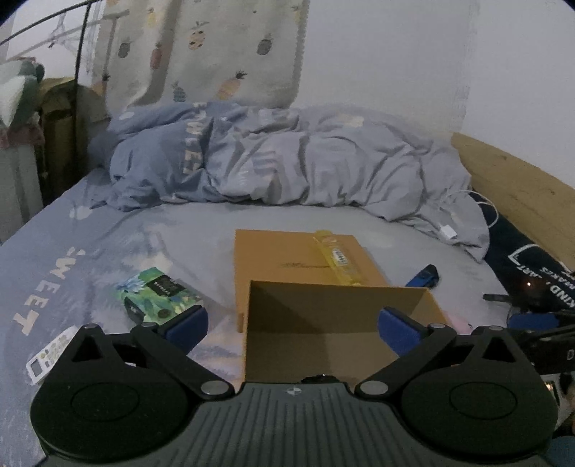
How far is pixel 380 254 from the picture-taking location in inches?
27.17

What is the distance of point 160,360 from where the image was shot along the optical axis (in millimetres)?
68

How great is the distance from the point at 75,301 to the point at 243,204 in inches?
21.56

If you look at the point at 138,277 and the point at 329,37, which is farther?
the point at 329,37

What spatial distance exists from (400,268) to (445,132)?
1141 mm

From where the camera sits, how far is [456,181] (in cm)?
96.9

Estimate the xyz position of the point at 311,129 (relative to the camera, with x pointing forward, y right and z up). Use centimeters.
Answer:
(108.9, 6.4, 50.7)

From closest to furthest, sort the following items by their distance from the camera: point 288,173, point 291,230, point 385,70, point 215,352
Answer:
point 215,352, point 291,230, point 288,173, point 385,70

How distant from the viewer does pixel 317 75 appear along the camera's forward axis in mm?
1101

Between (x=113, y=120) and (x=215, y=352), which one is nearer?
(x=215, y=352)

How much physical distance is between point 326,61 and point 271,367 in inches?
50.80

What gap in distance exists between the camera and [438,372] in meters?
0.061

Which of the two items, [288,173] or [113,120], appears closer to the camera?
[288,173]

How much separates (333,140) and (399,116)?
0.424m

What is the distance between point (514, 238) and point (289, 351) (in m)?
0.908

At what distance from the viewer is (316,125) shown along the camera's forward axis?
107.5cm

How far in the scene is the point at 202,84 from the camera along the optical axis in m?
1.051

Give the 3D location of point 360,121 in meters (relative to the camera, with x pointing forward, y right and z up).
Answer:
(1.016, 0.266, 0.522)

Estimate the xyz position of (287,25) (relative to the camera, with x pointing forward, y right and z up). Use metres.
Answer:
(0.944, -0.042, 1.041)

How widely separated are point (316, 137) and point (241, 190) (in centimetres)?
40.2

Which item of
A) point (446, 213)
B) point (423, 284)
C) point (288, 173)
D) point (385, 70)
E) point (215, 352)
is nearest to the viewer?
point (215, 352)

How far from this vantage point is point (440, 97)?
1.179m

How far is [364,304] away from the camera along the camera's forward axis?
39.1cm
